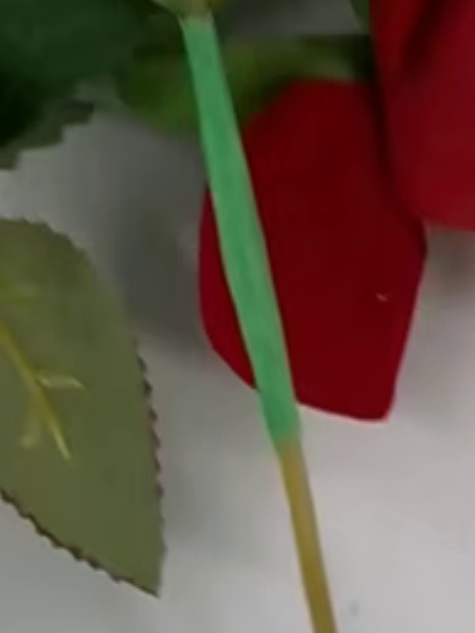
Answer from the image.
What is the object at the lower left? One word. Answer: Leaf
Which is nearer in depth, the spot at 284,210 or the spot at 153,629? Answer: The spot at 284,210.
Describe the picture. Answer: A close-up shows a thin green and yellowish-brown stem crossing in front of a red petal, with green leaves around it and a pale surface behind.
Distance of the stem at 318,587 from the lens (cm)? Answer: Roughly 14.7 cm.
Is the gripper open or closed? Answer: Can't tell, no gripper visible
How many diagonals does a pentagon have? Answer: A pentagon has five diagonals.
